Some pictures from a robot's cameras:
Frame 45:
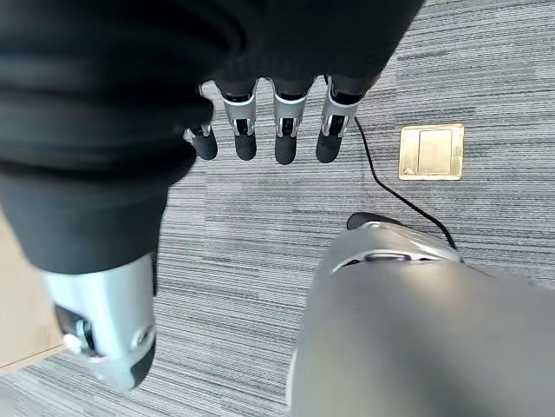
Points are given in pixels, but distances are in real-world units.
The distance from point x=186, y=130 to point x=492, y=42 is 676 mm.
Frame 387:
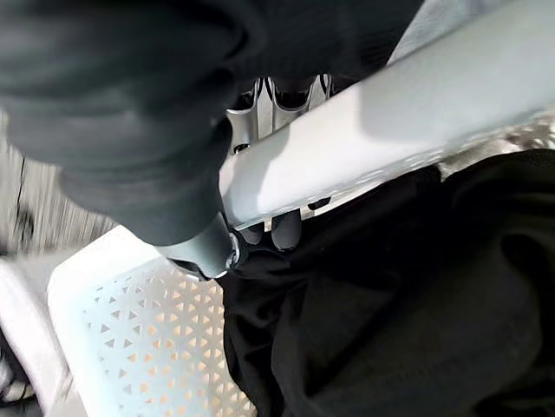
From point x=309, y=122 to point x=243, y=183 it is 29 mm.
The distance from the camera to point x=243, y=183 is 89 mm.
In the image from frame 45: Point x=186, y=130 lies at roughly 62 mm from the camera.
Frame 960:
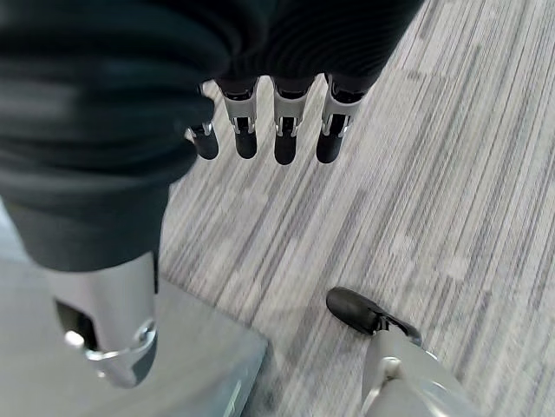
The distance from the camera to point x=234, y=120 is 162 mm.
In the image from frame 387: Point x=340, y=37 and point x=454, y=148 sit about 37 mm from each other.
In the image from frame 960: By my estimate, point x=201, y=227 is 699 mm from the camera.
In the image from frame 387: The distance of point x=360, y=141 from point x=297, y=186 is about 22 mm.
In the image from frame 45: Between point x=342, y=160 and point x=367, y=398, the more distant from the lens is point x=342, y=160.
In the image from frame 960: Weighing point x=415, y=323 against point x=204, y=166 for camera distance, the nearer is point x=415, y=323.
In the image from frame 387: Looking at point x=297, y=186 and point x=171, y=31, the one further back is point x=297, y=186.
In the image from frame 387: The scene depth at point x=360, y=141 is 66 mm.
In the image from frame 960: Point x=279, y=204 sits 662 mm from the camera.
